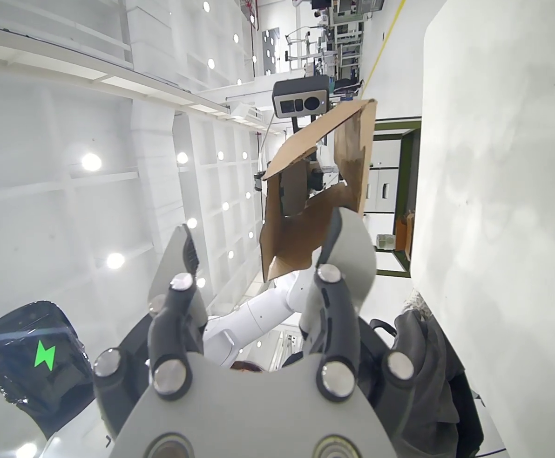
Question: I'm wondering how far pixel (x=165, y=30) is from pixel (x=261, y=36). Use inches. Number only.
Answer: 81.5

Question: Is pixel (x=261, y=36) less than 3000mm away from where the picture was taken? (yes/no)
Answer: no

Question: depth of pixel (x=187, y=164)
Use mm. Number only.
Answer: 4127

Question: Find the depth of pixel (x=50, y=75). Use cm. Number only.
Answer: 225.0

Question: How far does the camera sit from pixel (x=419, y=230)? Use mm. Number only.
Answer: 506

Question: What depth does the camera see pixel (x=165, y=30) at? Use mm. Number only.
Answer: 3196

